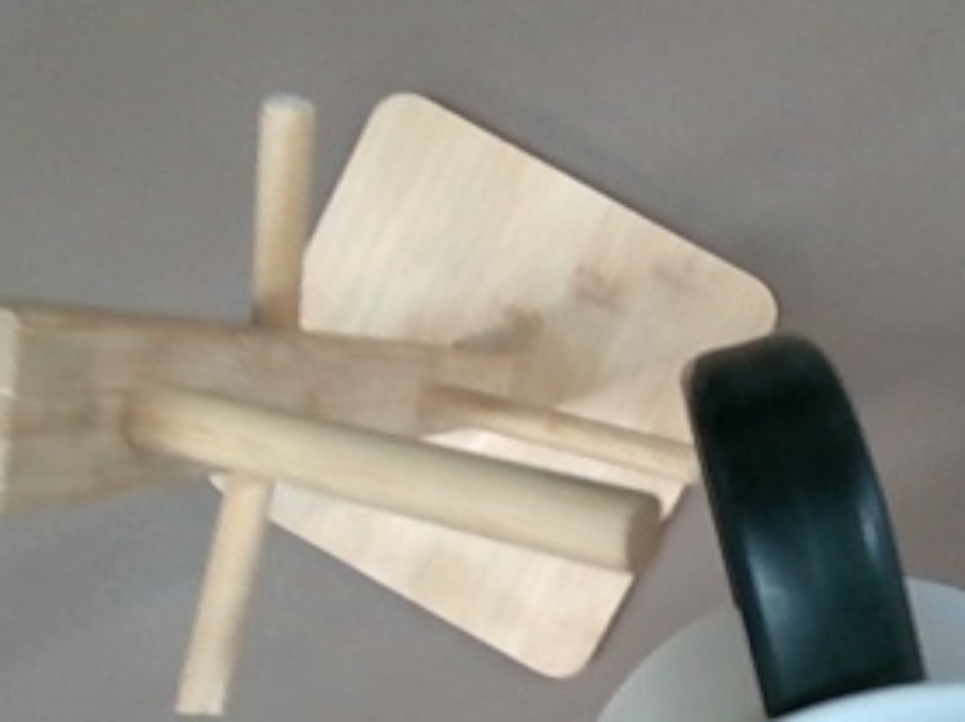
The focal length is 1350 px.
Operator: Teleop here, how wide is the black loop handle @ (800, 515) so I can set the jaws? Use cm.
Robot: Approx. 1.6 cm.
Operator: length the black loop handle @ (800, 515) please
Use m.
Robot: Approx. 0.036 m.
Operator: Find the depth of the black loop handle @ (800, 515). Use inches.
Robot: Approx. 4.9 in.
